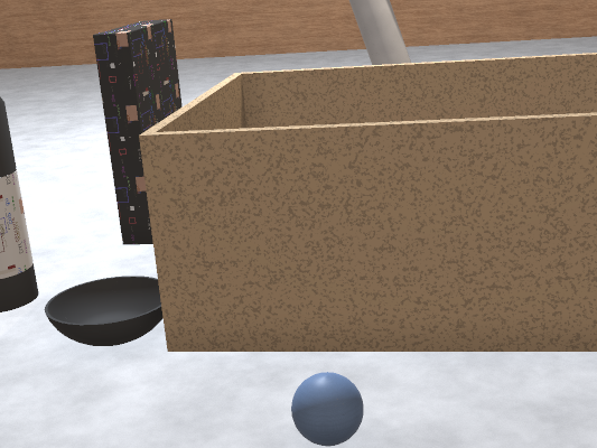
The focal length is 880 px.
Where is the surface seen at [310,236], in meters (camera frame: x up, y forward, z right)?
(-0.012, 0.819, 0.011)

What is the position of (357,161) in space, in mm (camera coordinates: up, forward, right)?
(56, 790, 53)

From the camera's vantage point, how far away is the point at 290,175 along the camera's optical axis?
0.804 m

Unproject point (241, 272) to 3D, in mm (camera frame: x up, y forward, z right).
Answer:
(-47, 841, -55)

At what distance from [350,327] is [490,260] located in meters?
0.147

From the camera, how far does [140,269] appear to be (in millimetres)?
1121

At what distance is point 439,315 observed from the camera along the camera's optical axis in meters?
0.823

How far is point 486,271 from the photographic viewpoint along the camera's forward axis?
31.61 inches

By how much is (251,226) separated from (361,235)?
0.103 meters

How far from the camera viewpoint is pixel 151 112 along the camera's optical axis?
1.212 metres

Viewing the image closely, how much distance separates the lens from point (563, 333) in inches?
31.87

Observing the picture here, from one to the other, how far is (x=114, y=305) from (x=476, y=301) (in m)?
0.401

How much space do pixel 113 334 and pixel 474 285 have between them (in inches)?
13.87

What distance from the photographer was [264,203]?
0.816 metres

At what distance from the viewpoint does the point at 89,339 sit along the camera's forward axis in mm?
872

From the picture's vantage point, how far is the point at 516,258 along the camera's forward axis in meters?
0.795
